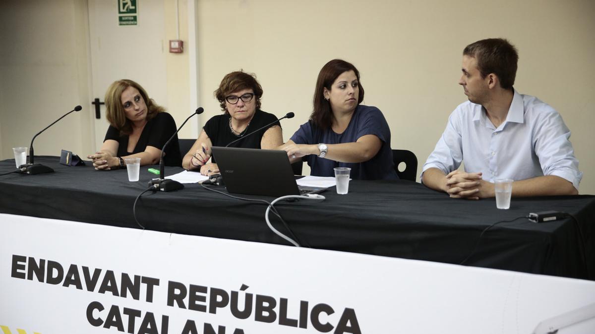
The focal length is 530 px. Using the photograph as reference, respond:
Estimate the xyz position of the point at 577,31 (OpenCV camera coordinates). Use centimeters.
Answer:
(177, -85, 334)

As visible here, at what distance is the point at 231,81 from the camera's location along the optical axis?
9.02ft

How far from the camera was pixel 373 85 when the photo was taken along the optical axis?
3930mm

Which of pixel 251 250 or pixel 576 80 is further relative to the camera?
pixel 576 80

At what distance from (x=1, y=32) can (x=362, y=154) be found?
450 cm

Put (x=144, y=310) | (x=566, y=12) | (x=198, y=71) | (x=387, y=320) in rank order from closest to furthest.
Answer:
1. (x=387, y=320)
2. (x=144, y=310)
3. (x=566, y=12)
4. (x=198, y=71)

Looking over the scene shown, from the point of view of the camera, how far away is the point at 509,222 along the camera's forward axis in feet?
4.76

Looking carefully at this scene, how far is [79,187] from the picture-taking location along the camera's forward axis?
6.95ft

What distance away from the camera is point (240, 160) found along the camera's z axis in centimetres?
186

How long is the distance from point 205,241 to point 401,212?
0.61 meters

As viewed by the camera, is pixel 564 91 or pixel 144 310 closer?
pixel 144 310

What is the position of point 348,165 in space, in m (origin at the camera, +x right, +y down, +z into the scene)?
(0.25, -0.01, 2.58)

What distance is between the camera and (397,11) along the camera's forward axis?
12.5 ft

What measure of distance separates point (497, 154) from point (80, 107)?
2.03 metres

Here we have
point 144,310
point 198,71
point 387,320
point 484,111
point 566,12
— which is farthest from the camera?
point 198,71

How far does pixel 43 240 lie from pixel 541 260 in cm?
160

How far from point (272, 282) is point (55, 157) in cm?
206

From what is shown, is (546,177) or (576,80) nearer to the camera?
(546,177)

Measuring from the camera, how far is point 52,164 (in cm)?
283

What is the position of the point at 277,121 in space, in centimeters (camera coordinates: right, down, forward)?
(-10, -22, 262)

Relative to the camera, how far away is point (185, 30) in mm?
4543

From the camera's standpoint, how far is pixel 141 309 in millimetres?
1710

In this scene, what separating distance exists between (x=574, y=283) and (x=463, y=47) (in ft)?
8.79
